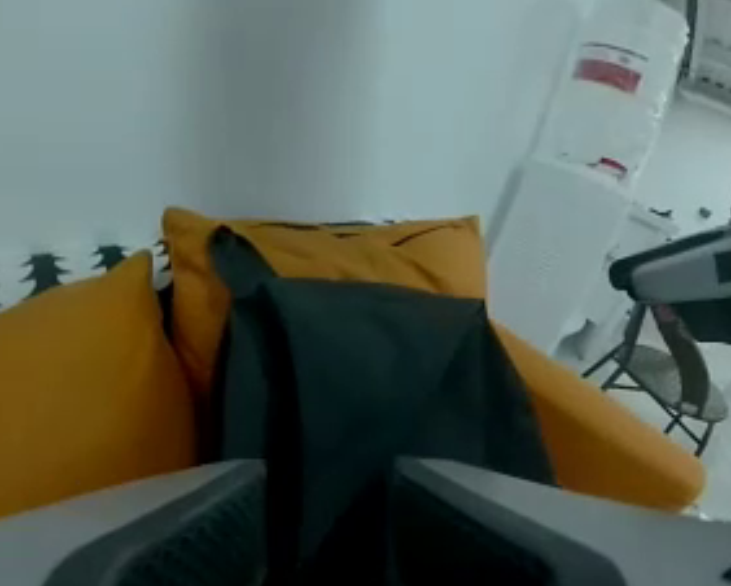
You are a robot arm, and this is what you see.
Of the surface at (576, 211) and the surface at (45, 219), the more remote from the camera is the surface at (576, 211).
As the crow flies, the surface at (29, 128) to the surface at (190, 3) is 19.7 cm.
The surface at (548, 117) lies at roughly 105.8 cm from the camera.
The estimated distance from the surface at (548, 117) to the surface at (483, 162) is 34.2 cm.
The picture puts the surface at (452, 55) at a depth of 64.7 cm.
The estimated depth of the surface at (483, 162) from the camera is 93.1 cm.
